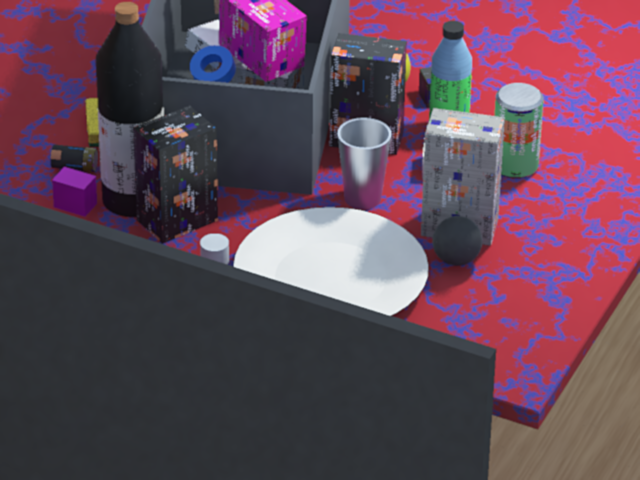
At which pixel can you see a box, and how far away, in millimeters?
[462, 170], 3614 millimeters

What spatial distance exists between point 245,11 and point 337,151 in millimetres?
248

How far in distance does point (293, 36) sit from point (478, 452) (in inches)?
31.82

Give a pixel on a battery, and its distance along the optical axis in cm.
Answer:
[74,158], 378.6 cm

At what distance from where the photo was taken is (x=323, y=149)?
385.3 cm

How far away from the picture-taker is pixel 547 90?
156.55 inches

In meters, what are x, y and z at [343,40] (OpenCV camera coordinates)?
(0.033, -0.278, 3.791)

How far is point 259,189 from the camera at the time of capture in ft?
12.384

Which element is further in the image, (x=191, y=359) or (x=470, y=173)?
(x=470, y=173)

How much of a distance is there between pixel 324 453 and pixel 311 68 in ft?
2.848

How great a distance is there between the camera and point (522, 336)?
3.528 m

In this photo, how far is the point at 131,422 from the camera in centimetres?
343.8

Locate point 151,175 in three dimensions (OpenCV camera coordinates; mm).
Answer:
(-225, -86, 3627)

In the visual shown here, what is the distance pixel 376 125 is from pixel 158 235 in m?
0.335

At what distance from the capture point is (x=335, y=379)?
10.599ft

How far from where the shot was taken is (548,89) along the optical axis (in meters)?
3.979

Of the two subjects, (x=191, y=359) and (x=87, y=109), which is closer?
(x=191, y=359)

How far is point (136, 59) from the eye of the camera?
357.9 centimetres

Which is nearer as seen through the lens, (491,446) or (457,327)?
(457,327)
